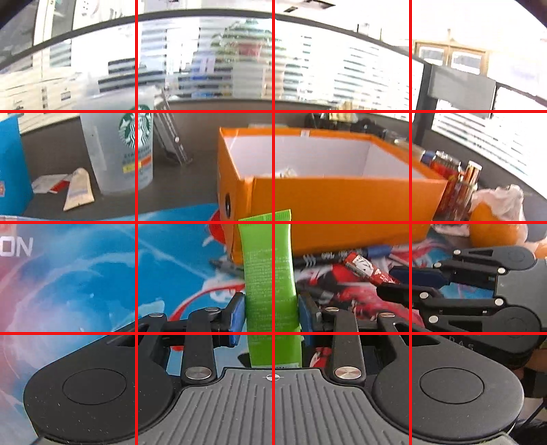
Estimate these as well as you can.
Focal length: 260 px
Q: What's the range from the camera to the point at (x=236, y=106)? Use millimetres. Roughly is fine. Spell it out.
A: five hundred fourteen millimetres
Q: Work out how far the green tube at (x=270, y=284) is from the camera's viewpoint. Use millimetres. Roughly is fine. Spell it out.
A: one hundred twenty-eight millimetres
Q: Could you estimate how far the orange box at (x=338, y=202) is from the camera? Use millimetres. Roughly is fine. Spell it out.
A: two hundred forty-nine millimetres
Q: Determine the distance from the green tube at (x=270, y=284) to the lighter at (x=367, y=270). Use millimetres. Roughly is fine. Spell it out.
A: one hundred twenty-nine millimetres
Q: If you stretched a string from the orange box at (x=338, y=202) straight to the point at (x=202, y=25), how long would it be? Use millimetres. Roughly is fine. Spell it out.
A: four hundred eighty-one millimetres
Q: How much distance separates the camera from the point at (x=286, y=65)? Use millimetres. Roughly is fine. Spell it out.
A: four hundred eighty-nine millimetres
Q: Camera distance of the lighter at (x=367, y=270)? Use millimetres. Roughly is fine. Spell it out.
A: two hundred twenty-three millimetres
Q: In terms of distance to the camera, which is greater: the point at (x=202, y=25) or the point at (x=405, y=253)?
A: the point at (x=202, y=25)
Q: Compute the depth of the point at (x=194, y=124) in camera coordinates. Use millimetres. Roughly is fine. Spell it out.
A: five hundred ten millimetres
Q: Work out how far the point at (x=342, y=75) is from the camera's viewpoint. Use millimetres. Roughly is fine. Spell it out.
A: five hundred thirty-one millimetres
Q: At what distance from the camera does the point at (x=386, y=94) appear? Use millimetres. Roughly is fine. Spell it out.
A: five hundred eighty-seven millimetres
